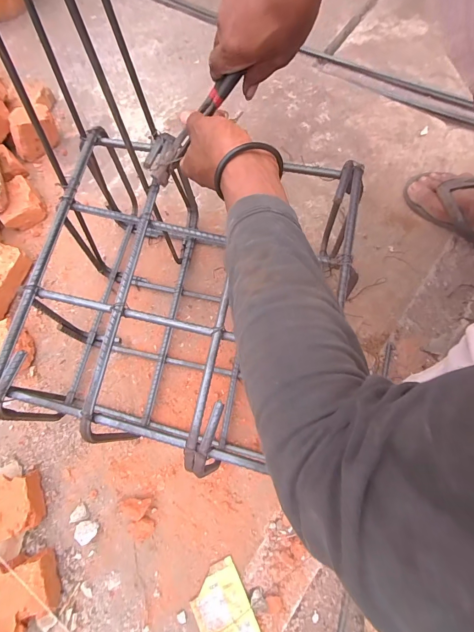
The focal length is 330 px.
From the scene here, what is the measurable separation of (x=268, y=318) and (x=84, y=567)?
477 mm

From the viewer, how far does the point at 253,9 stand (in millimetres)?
270

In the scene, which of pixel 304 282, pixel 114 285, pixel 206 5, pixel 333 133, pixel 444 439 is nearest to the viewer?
pixel 444 439

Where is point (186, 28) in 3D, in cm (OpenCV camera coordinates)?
(-12.2, -69.1, 81.2)

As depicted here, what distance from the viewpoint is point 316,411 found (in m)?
0.17

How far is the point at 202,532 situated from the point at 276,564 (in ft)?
0.35

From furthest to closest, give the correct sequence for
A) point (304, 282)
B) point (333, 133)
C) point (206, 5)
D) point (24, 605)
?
point (206, 5), point (333, 133), point (24, 605), point (304, 282)

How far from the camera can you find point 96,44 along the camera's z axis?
0.80 metres

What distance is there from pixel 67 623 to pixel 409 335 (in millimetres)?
634

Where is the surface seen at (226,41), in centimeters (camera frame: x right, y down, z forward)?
(-1.0, -23.7, 29.2)

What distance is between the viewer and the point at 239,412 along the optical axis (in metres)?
0.52

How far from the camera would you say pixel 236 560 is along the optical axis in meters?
0.44

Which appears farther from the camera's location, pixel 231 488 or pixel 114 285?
pixel 114 285

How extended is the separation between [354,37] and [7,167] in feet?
3.29

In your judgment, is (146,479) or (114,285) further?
(114,285)

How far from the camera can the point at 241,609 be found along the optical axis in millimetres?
421

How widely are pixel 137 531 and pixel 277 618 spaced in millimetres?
213

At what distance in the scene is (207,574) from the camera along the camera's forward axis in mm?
436

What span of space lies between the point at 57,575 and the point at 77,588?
3.2cm

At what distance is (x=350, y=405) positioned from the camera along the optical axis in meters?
0.17

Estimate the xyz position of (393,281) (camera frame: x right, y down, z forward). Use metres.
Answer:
(0.265, -0.058, 0.572)

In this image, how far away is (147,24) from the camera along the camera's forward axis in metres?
0.84

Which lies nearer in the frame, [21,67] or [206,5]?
[21,67]
